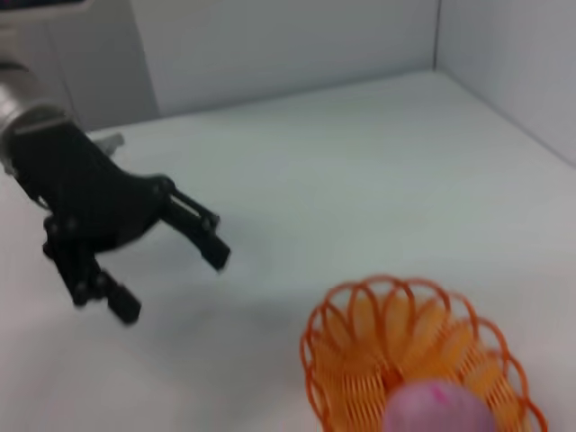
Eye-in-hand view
Say whether the basket at pixel (x=359, y=361) sits closer to the lens than the point at pixel (x=436, y=406) does.
Answer:
No
Which is the more faraway one, the point at (x=52, y=223) or the point at (x=246, y=330)? Reply in plain English.
Answer:
My answer is the point at (x=246, y=330).
Please estimate how far the point at pixel (x=436, y=406) lies from the point at (x=313, y=371). Reply in plain English.
Answer:
Estimated: 0.084 meters.
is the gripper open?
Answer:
yes, its two fingers are spread apart.
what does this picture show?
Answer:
a black robot gripper over a white surface, with an orange basket holding a pinkish round object near the bottom right.
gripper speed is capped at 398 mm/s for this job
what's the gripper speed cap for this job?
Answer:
398 mm/s
Distance from camera: which is greater, the point at (x=424, y=43) or the point at (x=313, y=371)? Reply in plain English.
Answer:
The point at (x=424, y=43) is the more distant one.
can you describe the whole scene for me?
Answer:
a blurry view of a white tabletop with grey and pale panels behind it. a black two-fingered gripper reaches in from the left, and an orange basket with a looped rim sits at the lower right with a pink rounded thing in it.
